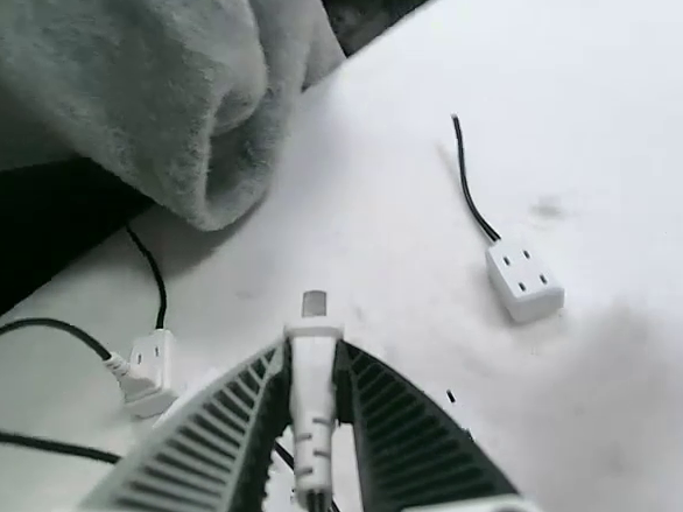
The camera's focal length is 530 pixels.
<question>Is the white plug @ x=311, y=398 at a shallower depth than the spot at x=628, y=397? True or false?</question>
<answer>True</answer>
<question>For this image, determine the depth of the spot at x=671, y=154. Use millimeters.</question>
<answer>Around 332 mm</answer>
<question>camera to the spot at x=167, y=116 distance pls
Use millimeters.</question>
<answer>Around 298 mm</answer>
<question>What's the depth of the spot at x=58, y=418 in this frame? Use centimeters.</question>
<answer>Around 30.7 cm</answer>
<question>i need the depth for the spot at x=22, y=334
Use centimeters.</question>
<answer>Around 34.7 cm</answer>
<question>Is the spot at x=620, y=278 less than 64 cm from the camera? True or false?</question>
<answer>True</answer>
